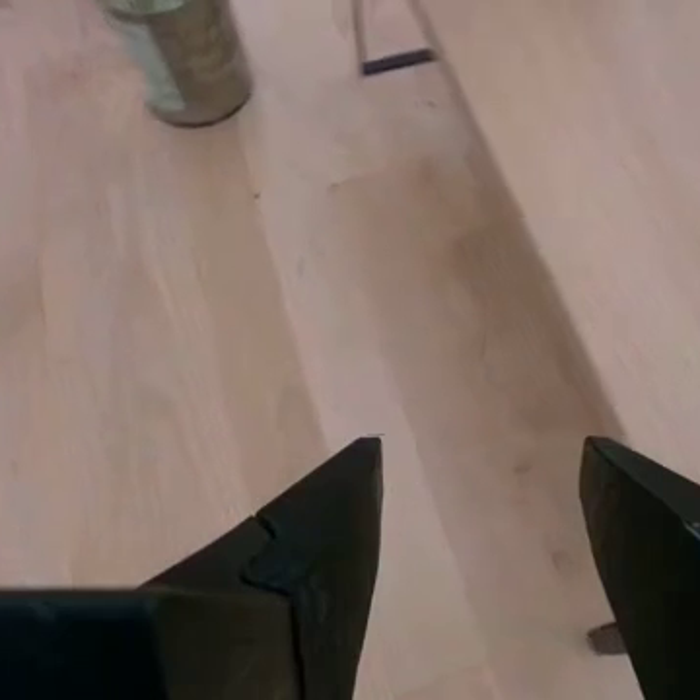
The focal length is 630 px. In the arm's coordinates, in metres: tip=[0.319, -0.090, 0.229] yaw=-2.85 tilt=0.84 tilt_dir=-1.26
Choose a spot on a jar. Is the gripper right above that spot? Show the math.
Jar: at (177, 32)
Where the gripper would land: (452, 605)
Offset right in the image ≈ -0.161 m
Offset up in the image ≈ 0.315 m
Image right, in the arm's axes = (cos(yaw), sin(yaw)) = (cos(-2.85), sin(-2.85)) = (-0.958, -0.287)
Image up, in the arm's axes = (-sin(yaw), cos(yaw)) = (0.287, -0.958)
Move = offset right * image right + offset up * image up = -0.161 * (-0.958, -0.287) + 0.315 * (0.287, -0.958) = (0.245, -0.256) m
New position = tip + move = (0.319, -0.090) + (0.245, -0.256) = (0.564, -0.346) m
Distance to move = sqrt(0.245^2 + (-0.256)^2) = 0.354 m
Lined up (within 0.02 m)? 0.354 >= 0.02, so no
